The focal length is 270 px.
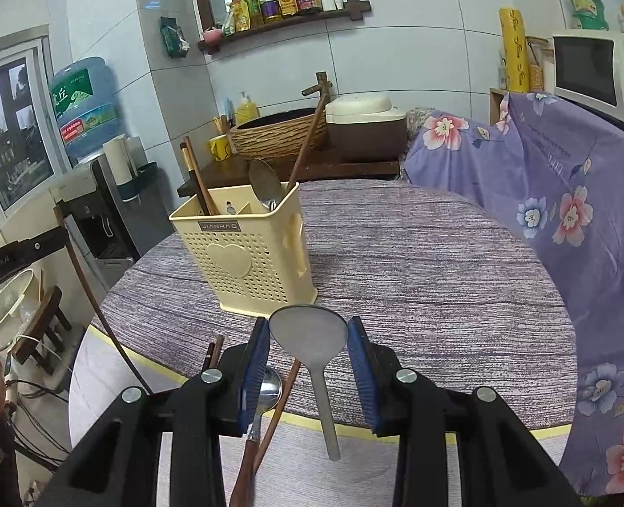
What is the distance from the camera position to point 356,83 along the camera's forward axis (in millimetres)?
1003

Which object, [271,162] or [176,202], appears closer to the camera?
[271,162]

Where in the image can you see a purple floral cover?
(575, 199)

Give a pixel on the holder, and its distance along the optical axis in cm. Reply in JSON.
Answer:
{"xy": [245, 252], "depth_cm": 27.5}

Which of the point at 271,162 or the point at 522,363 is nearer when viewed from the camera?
the point at 522,363

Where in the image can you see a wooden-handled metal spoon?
[265,395]

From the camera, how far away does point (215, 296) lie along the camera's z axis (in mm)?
397

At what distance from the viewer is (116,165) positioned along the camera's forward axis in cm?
73.4

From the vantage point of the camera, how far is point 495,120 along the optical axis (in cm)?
90.6

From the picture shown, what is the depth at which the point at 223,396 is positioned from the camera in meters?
0.072

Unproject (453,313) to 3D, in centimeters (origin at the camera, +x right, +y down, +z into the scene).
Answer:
(16.9, 7.1, 29.1)

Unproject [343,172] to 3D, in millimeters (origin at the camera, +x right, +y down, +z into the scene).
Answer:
(92, -240, 782)

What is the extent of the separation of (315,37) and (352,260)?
105.3 cm

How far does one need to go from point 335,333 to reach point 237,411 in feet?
0.204

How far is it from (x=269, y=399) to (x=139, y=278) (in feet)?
1.323

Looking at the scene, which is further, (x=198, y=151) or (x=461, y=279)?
(x=198, y=151)

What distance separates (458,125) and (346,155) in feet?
1.139

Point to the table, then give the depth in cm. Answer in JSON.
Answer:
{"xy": [419, 279], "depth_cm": 34.6}

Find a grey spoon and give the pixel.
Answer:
(324, 395)

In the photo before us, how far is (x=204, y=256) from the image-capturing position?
0.998 ft

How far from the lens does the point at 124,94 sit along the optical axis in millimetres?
768

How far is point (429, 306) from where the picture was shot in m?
0.309
